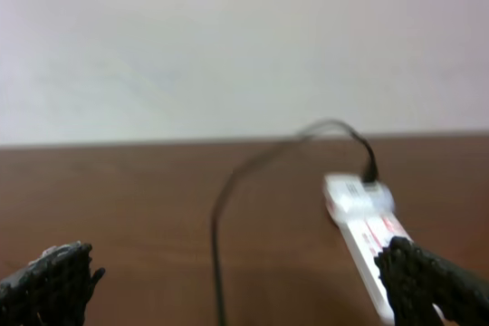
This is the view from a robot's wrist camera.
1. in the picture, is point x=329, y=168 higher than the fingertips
Yes.
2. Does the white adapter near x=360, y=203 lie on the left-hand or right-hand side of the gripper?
For the white adapter near x=360, y=203, it's right.
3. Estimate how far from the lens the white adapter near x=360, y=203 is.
The white adapter near x=360, y=203 sits about 329 mm away.
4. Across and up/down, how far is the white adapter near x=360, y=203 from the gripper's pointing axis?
Shift 146 mm to the right and 108 mm down.
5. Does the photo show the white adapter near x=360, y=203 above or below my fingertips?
In the photo, the white adapter near x=360, y=203 is above the fingertips.
